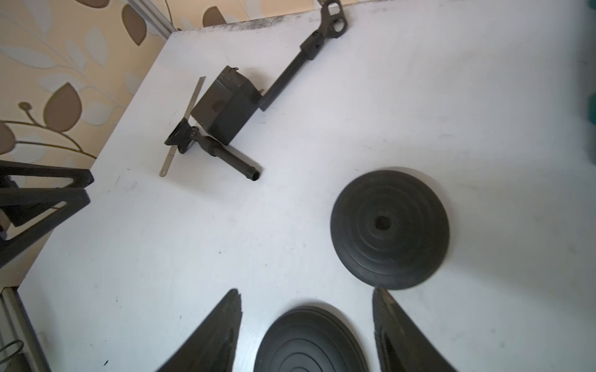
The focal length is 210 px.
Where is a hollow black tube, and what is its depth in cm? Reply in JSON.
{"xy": [272, 93], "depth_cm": 33.9}
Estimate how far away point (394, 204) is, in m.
0.206
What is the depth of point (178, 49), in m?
0.557
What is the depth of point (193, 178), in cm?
35.9
